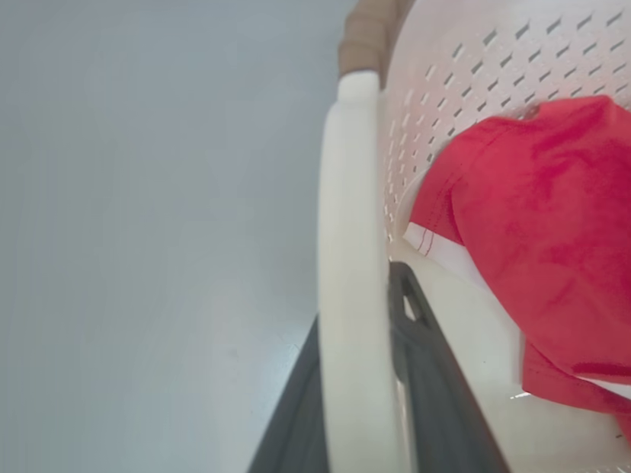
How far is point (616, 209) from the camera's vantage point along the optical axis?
155 mm

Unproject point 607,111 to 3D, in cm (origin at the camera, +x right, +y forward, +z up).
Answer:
(13.5, 15.2, 5.9)

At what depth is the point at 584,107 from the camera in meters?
0.156

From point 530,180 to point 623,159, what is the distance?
4.5 centimetres

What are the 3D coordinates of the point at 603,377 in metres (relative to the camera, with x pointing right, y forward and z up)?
(0.128, 0.144, -0.063)

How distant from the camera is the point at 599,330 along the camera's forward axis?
14.8 centimetres

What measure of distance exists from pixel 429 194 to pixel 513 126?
52mm

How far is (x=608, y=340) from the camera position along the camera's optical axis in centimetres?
14.6

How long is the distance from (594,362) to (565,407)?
0.034 metres

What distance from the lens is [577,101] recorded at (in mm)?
158

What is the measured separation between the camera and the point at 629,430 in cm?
15.2

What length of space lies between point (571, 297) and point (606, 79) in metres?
0.104

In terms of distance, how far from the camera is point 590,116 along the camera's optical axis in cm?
15.5

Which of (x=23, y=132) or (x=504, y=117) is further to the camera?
(x=23, y=132)

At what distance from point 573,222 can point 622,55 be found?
0.252 ft

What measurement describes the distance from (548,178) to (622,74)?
57mm

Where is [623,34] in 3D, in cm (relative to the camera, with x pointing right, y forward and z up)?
(12.8, 13.5, 8.6)

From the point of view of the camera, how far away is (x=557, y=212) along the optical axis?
163 millimetres

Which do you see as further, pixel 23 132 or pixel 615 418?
pixel 23 132

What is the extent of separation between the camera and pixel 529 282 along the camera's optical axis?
0.539ft
